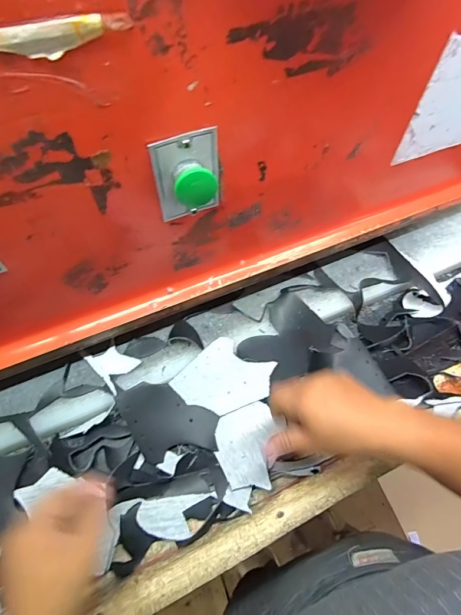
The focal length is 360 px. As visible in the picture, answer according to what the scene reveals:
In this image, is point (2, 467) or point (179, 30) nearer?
point (179, 30)

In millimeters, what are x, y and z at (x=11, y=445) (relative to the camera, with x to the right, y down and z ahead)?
(-265, 169, 449)

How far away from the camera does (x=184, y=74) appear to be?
0.269m

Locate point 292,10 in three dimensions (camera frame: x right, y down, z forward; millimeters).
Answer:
(46, -212, 263)

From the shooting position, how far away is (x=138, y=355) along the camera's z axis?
49.6 cm

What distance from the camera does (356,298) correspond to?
1.798 feet

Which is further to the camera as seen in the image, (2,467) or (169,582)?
(2,467)

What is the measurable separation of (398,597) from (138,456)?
331 millimetres

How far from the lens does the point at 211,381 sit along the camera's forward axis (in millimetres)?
491

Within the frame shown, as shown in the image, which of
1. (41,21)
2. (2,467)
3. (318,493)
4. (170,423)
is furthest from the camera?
(2,467)

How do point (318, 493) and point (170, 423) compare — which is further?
point (170, 423)

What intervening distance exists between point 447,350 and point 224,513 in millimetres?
396

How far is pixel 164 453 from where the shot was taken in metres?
0.461

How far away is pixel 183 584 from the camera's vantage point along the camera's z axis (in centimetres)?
35.5

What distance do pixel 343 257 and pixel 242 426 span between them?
32.0 cm

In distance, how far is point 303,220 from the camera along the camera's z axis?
0.613 metres

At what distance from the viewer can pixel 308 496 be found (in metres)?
0.399

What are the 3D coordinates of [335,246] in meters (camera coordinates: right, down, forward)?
(0.163, -0.093, 0.541)

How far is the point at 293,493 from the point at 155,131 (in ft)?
1.310

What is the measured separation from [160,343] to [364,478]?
31.5 centimetres

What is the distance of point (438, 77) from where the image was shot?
0.371m

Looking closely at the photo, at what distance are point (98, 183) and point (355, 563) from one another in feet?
1.650

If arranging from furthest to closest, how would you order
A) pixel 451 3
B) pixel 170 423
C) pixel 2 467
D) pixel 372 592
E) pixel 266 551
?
pixel 266 551 > pixel 2 467 > pixel 170 423 > pixel 451 3 > pixel 372 592
